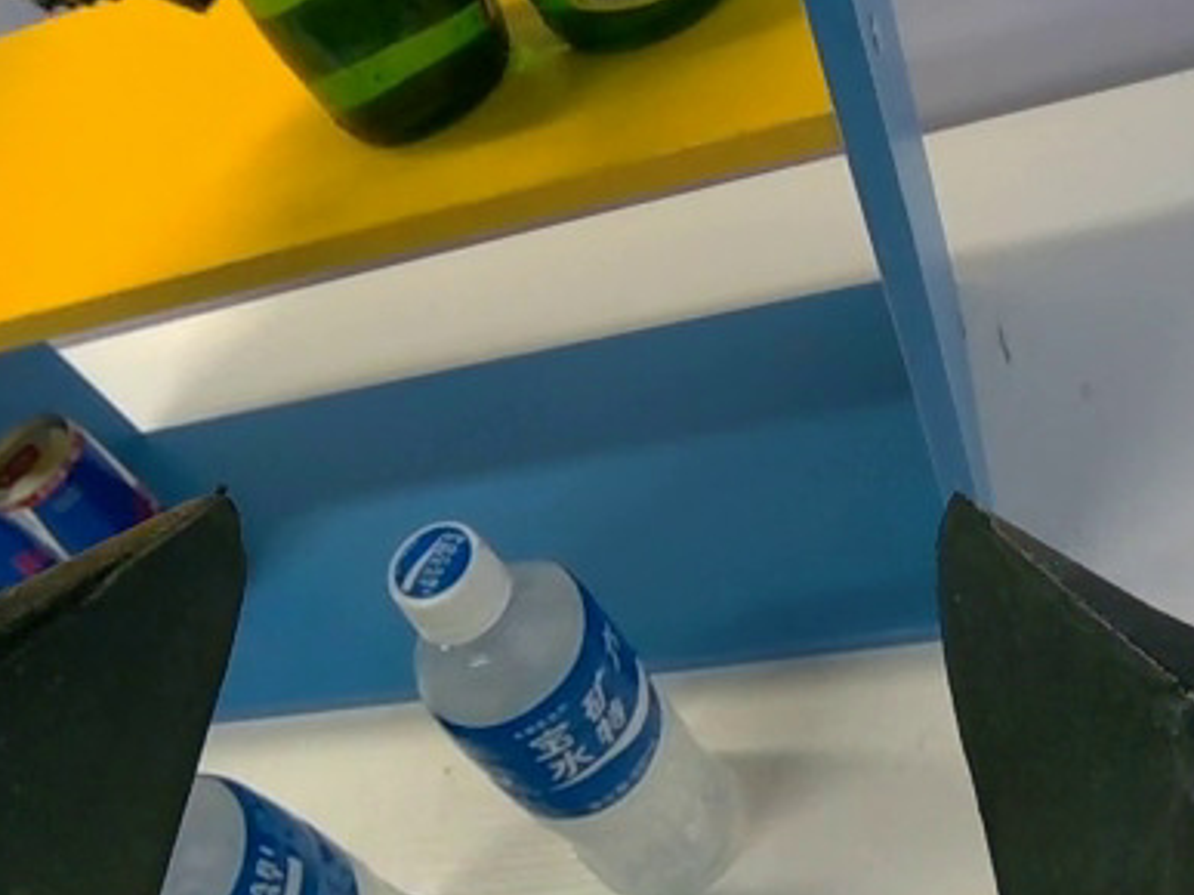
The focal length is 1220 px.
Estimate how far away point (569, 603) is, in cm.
37.0
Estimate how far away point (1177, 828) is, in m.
0.083
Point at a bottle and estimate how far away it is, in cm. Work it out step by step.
Location: (529, 680)
Edges: (491, 773), (630, 651)
Span in the image = √((630 − 491)² + (773 − 651)²) = 185 px
True span ≈ 5.7 cm
Distance = focal length × true span / span in the image = 1220 × 5.7 / 185 = 37.6 cm
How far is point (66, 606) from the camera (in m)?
0.106
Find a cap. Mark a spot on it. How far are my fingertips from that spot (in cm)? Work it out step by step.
Where the fingertips would meet: pixel (583, 533), depth ≈ 14.9 cm
Cap: pixel (448, 575), depth ≈ 34.1 cm
Ahead = object depth − fingertip depth = 34.1 − 14.9 = 19.2 cm
Right of the fingertips ≈ -4.5 cm
Down from the fingertips ≈ 3.6 cm
Distance = √(ahead² + right² + down²) = √(19.2² + (-4.5)² + 3.6²) = 20.0 cm
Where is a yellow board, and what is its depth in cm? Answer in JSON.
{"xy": [112, 165], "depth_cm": 41.7}
